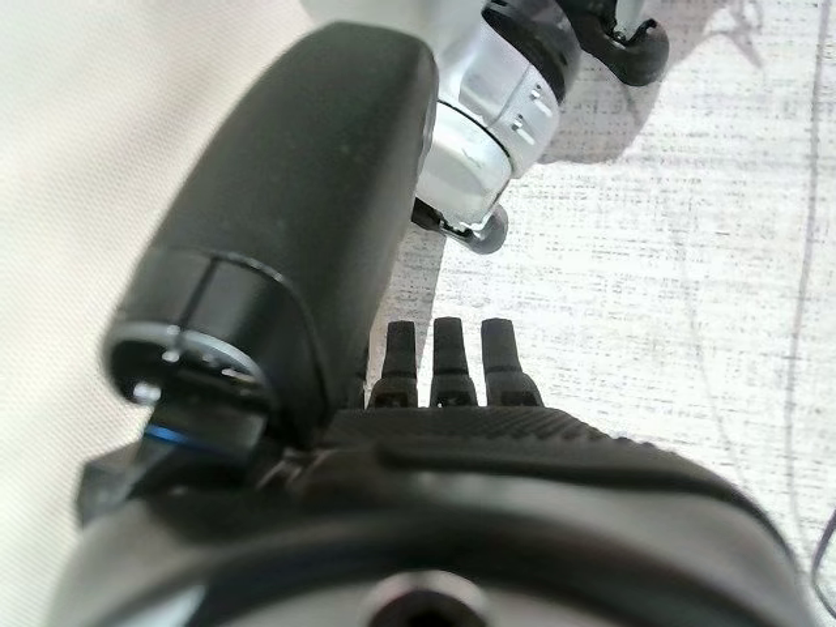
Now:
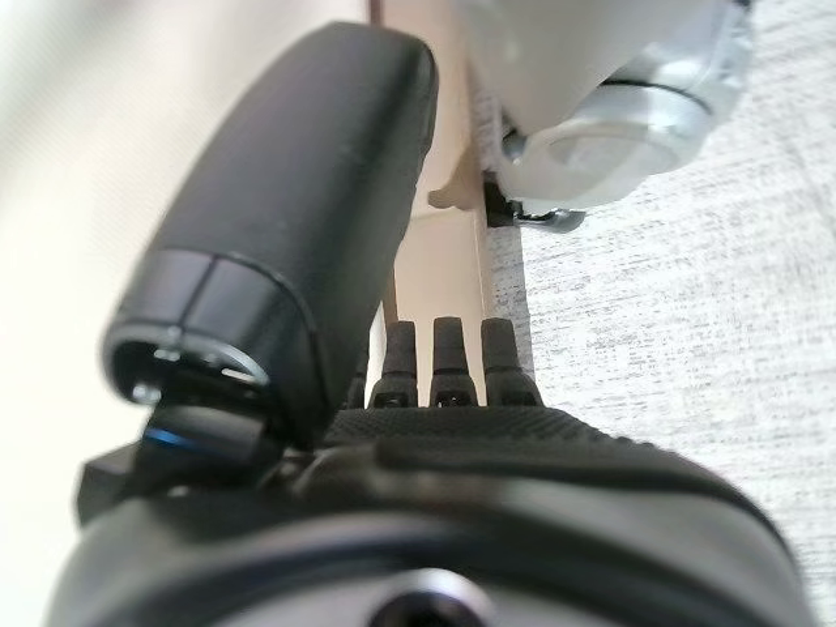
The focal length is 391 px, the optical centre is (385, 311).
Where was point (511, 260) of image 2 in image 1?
[430, 265]
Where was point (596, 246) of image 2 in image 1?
[502, 275]
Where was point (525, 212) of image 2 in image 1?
[452, 225]
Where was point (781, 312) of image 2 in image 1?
[630, 377]
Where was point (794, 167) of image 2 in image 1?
[678, 259]
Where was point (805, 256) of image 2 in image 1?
[663, 335]
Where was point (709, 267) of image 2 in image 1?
[586, 321]
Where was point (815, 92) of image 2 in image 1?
[716, 201]
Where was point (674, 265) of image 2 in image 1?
[559, 311]
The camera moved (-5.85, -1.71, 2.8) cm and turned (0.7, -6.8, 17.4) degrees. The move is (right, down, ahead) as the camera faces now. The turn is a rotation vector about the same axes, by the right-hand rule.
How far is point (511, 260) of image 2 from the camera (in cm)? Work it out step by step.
In image 1: (430, 265)
Lens distortion: small
Corrected for the turn = (430, 265) rotated by (-0.7, 6.8, -17.4) degrees = (462, 250)
Disparity in x = 462 - 511 = -49 px
Pixels from centre = 462 - 385 = 77 px
Depth = (focal length * move right - pixels from centre * move ahead) / disparity = (391 * (-5.85) - 77 * 2.8) / (-49) = (-2287.35 - 215.6) / (-49) = -2502.95 / (-49) = 51.1 cm
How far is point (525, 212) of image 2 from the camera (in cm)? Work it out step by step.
In image 1: (452, 225)
Lens distortion: small
Corrected for the turn = (452, 225) rotated by (-0.7, 6.8, -17.4) degrees = (471, 204)
Disparity in x = 471 - 525 = -54 px
Pixels from centre = 471 - 385 = 86 px
Depth = (focal length * move right - pixels from centre * move ahead) / disparity = (391 * (-5.85) - 86 * 2.8) / (-54) = (-2287.35 - 240.8) / (-54) = -2528.15 / (-54) = 46.8 cm
